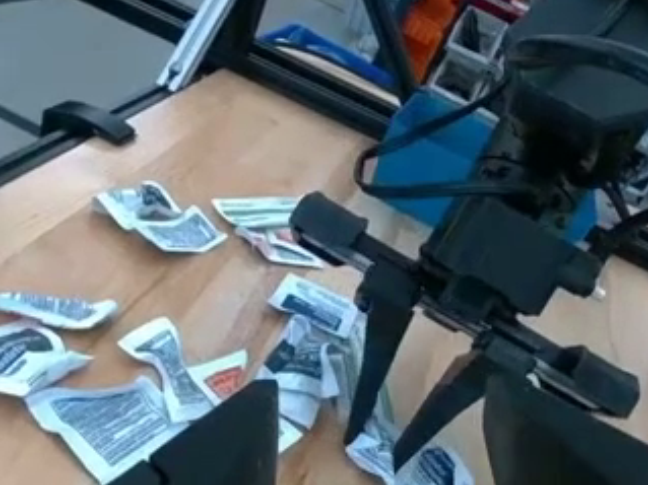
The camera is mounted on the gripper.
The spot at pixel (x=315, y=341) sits 366 mm from the camera.
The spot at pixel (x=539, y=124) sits 280 mm from the camera.
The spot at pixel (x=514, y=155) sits 313 mm from the camera.
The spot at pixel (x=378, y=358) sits 310 mm from the camera.
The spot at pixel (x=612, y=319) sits 547 mm from the camera.
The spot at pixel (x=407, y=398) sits 368 mm from the camera.
